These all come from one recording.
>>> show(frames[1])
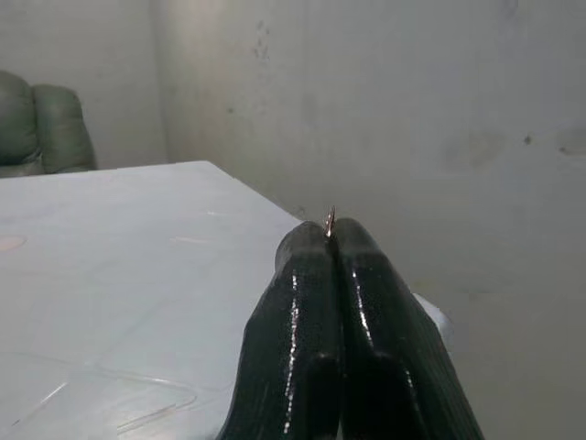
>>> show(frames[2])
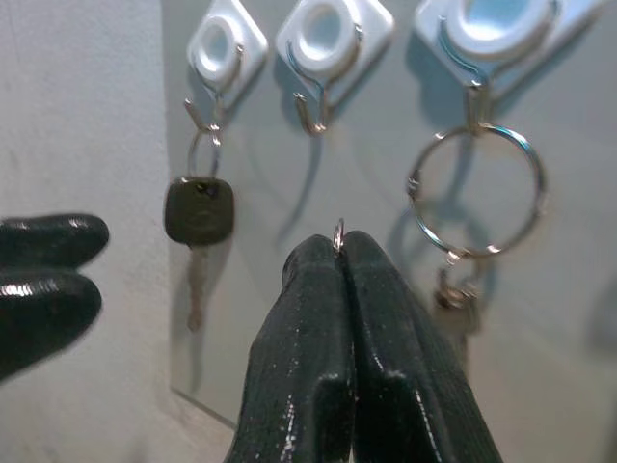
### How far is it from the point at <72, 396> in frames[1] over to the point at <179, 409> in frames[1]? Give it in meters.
0.077 meters

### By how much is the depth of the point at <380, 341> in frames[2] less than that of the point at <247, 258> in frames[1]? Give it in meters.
0.402 meters

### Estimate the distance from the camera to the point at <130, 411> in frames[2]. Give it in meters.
0.294 meters

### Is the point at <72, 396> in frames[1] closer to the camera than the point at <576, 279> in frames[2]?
Nope

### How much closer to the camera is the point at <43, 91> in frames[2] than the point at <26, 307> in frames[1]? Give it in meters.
0.049 meters

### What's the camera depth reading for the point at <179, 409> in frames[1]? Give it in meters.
0.248 meters

